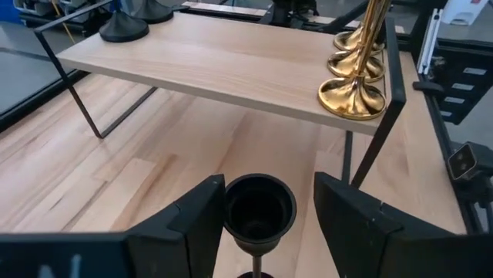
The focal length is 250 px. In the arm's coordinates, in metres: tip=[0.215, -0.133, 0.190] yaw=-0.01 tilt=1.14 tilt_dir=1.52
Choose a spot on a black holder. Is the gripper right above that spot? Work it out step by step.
Black holder: pixel (260, 201)
Where the gripper would land: (271, 186)
Error right in the image: about -0.004 m
Error up in the image: about -0.003 m
Image right, in the arm's axes = (cos(yaw), sin(yaw)) = (cos(-0.01), sin(-0.01)) = (1.000, -0.010)
Image up, in the arm's axes = (-sin(yaw), cos(yaw)) = (0.010, 1.000)
Move = error right * image right + error up * image up = -0.004 * (1.000, -0.010) + (-0.003) * (0.010, 1.000) = (-0.004, -0.003) m
New position = tip + move = (0.215, -0.133) + (-0.004, -0.003) = (0.211, -0.136) m
Distance to move = sqrt((-0.004)^2 + (-0.003)^2) = 0.005 m
Lined up (within 0.02 m)? 0.005 < 0.02, so yes
